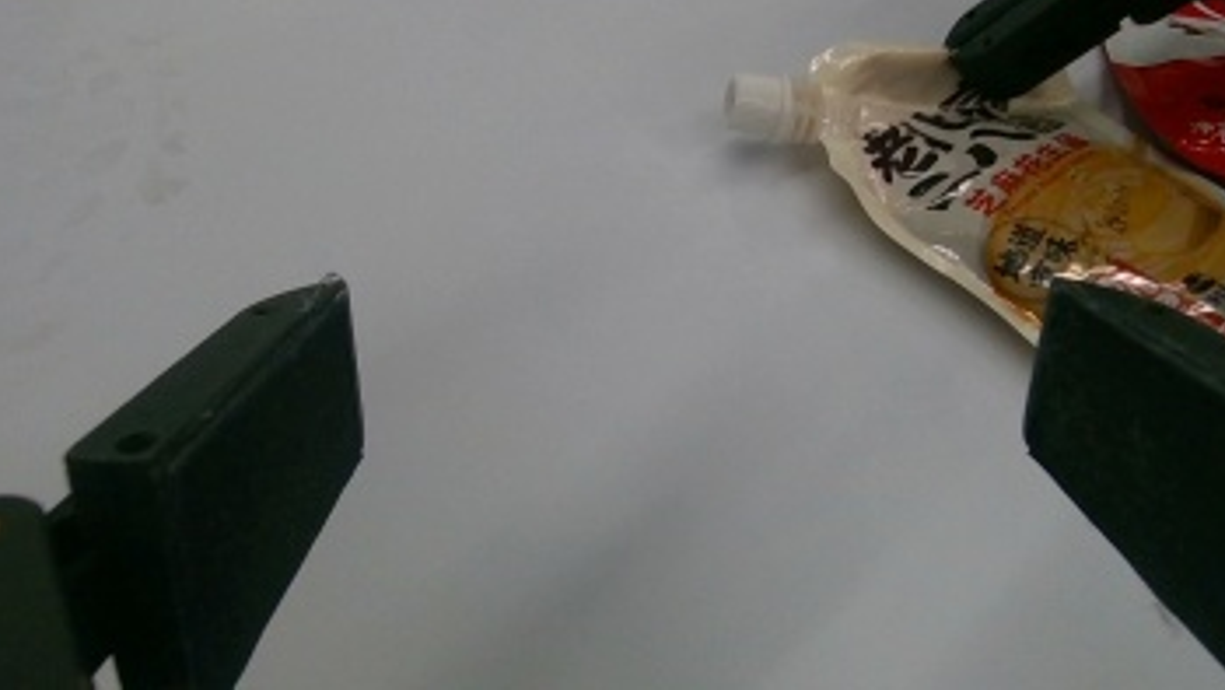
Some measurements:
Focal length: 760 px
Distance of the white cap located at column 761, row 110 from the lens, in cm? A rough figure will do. 23 cm.
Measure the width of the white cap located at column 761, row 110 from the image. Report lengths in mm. 20 mm.
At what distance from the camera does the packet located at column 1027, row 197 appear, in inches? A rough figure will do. 8 in.
